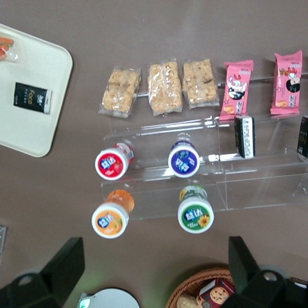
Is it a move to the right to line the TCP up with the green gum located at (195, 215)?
Yes.
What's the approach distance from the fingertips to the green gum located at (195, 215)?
8.5 inches.
